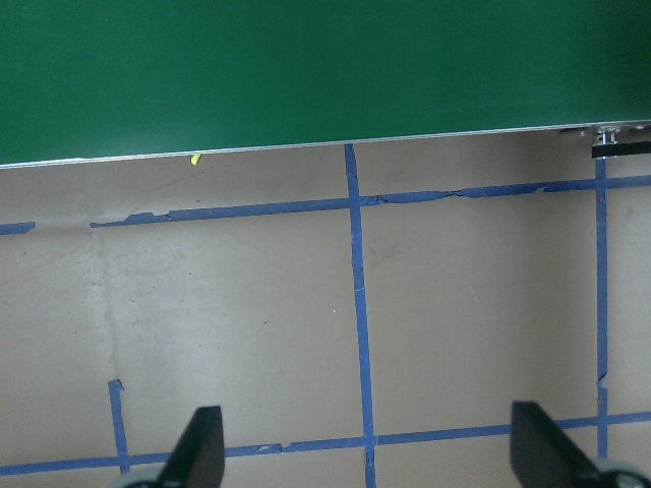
Depth check: which is nearer the camera, the spot at pixel x=502, y=94 or the spot at pixel x=131, y=356?

The spot at pixel x=502, y=94, I think.

The spot at pixel x=555, y=392 vs the spot at pixel x=274, y=122: is the first one farther from the camera? True or false?

True.

